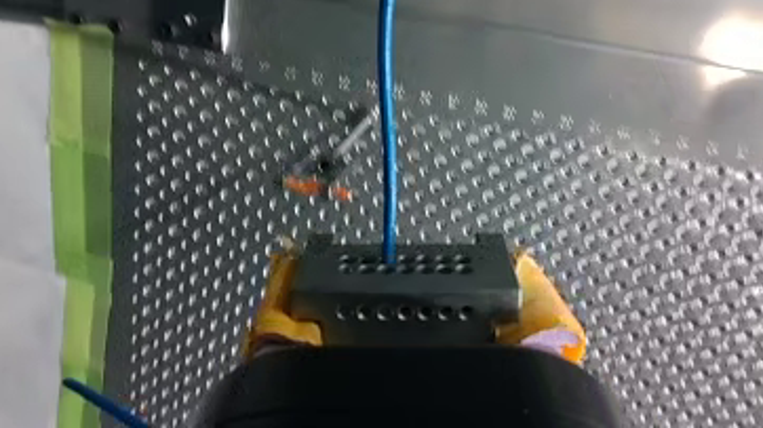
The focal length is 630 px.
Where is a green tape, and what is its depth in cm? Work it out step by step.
Position in the image: (81, 129)
Edge pixels: (53, 206), (110, 206)
Size in pixels = 110 - 53 = 57 px
Physical size ≈ 4.9 cm
Distance from the camera = focal length * physical size / size in pixels = 630 * 4.9 / 57 = 54.2 cm
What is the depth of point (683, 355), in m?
0.491
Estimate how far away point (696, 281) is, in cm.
47.0
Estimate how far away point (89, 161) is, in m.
0.504
